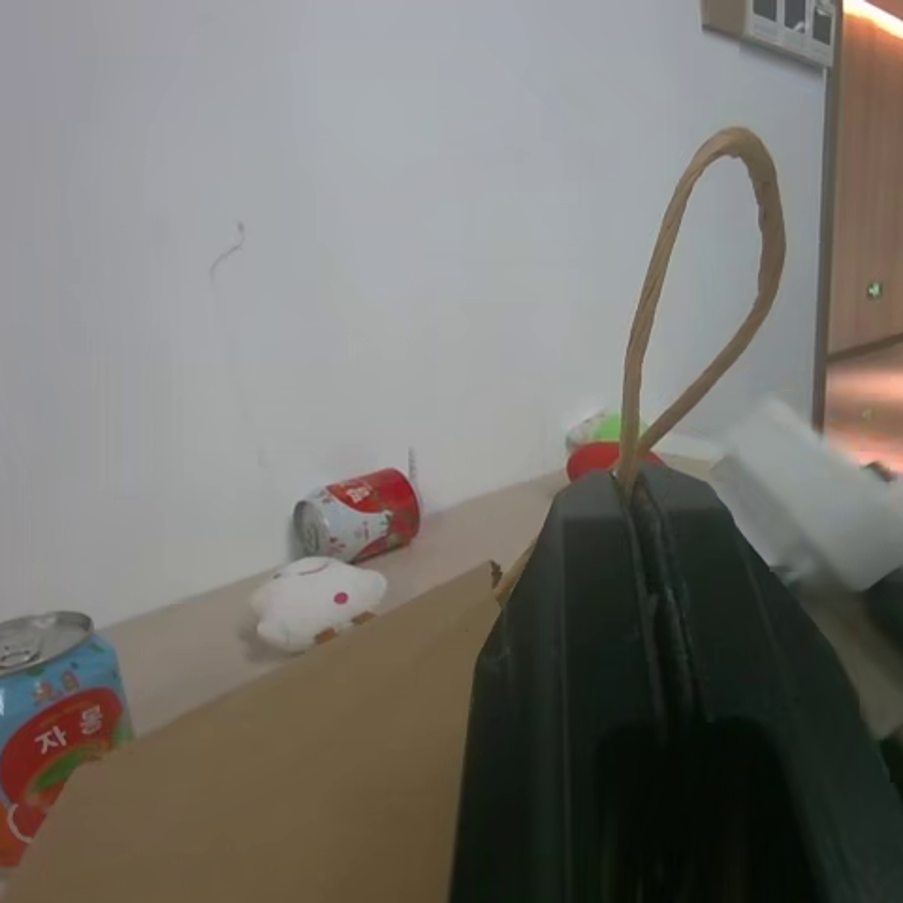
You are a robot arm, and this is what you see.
### To slide the toy away from the centre of the photo, which side of it should I push, right or left?
right

### If the goal is to get the toy nearer the photo's vertical midline, should I tap its left or right side?
left

